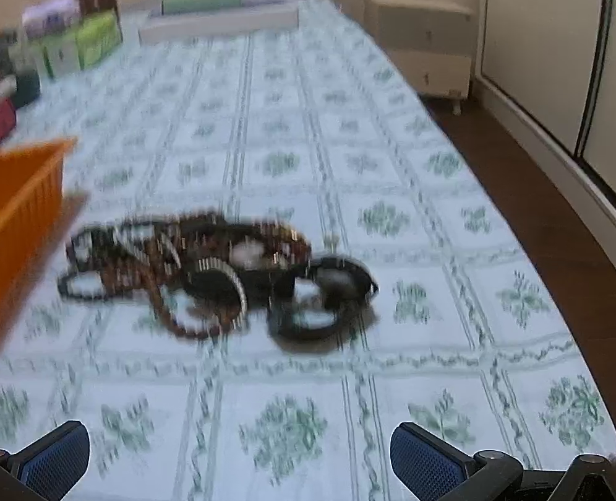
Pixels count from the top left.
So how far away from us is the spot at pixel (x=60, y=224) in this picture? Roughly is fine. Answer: 39 cm
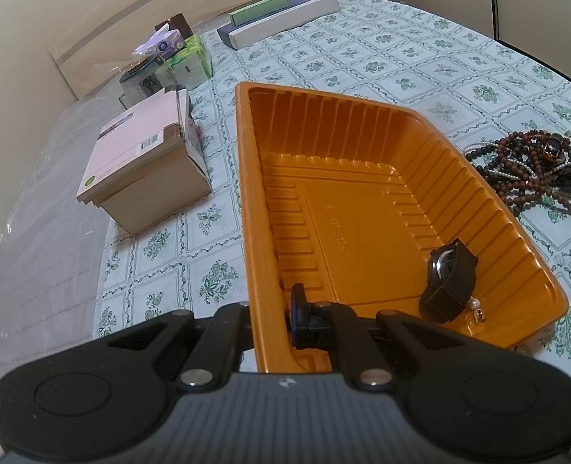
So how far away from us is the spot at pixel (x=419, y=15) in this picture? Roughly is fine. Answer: 58 cm
